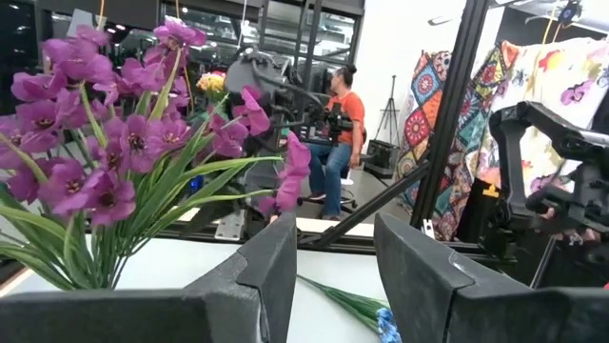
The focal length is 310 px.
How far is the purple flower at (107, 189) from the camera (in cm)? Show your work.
Actual span ≈ 3.0 cm
Edge pixels: (104, 171), (114, 221)
Span in pixels = √((114 - 104)² + (221 - 171)²) = 51 px
Depth = focal length × actual span / span in pixels = 310 × 3.0 / 51 = 18.2 cm
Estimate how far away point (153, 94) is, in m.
0.211
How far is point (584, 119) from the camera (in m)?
1.943
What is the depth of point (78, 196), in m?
0.175
